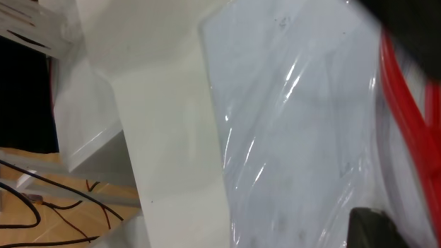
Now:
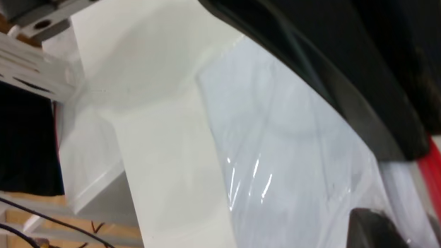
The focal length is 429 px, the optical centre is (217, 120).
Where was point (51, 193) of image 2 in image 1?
[45, 151]
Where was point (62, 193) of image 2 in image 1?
[56, 151]
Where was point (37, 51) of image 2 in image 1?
[33, 4]
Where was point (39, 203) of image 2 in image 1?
[33, 160]
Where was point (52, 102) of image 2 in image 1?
[47, 57]
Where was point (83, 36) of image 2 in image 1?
out of view
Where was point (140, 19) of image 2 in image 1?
out of view
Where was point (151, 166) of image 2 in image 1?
[150, 128]
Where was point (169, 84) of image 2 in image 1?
[171, 42]
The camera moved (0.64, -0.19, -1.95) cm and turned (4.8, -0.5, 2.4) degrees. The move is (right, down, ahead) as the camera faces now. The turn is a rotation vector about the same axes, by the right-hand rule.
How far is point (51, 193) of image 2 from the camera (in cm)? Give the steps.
In image 1: (45, 151)
Lens distortion: small
Corrected for the turn = (45, 151) rotated by (-4.8, 0.5, -2.4) degrees = (50, 194)
Shift in x = 50 - 51 = -1 px, too small to triangulate
Depth ≈ 106.6 cm
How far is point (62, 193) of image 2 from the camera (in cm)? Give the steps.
In image 1: (56, 151)
Lens distortion: small
Corrected for the turn = (56, 151) rotated by (-4.8, 0.5, -2.4) degrees = (61, 194)
Shift in x = 61 - 62 = -1 px, too small to triangulate
Depth ≈ 107.6 cm
